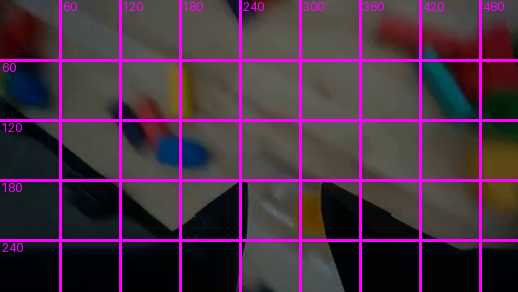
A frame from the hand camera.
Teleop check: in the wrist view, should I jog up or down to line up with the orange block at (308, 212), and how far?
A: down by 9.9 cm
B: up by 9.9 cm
A
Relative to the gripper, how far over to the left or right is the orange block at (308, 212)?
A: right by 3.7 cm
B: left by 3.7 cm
A
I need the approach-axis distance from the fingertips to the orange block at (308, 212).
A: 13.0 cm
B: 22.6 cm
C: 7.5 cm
A
